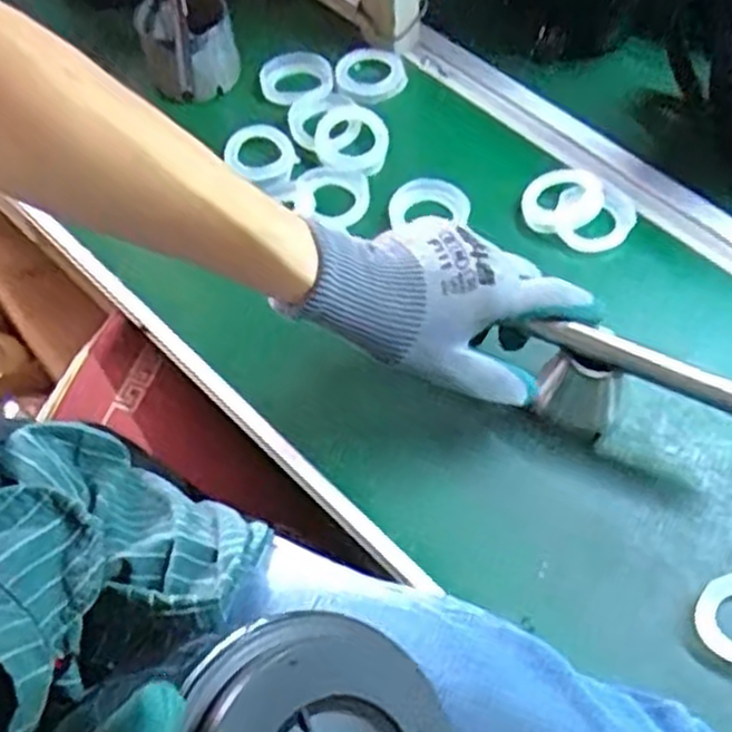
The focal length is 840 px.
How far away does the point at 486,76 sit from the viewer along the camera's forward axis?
2.440ft

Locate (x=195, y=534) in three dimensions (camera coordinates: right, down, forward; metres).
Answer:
(-0.087, 0.088, 0.426)

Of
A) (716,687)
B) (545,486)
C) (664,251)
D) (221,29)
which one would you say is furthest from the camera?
(221,29)

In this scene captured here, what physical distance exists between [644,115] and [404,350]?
410mm

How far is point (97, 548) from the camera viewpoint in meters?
0.389

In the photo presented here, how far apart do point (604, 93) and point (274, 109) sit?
29.0 centimetres

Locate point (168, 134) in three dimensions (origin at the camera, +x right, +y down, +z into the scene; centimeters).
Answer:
(-9.3, -10.7, 42.8)

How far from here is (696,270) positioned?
2.023 feet

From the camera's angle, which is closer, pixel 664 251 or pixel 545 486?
pixel 545 486

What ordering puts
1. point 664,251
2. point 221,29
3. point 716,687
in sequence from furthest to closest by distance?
point 221,29 > point 664,251 > point 716,687

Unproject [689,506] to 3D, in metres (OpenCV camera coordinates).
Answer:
(0.202, 0.089, 0.509)

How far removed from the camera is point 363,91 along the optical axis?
74.1 cm

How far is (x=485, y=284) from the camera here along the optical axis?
47.2 centimetres

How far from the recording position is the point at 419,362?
48.3 cm

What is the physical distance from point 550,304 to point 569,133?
26.1cm

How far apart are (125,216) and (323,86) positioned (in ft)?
1.180

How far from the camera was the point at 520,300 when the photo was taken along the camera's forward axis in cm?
49.0

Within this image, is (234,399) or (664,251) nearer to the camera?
(234,399)

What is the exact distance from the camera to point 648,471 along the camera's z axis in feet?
1.723

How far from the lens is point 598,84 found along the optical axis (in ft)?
2.565

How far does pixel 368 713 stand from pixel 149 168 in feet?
0.886

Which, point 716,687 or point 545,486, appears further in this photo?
point 545,486

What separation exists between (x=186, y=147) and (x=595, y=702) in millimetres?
320
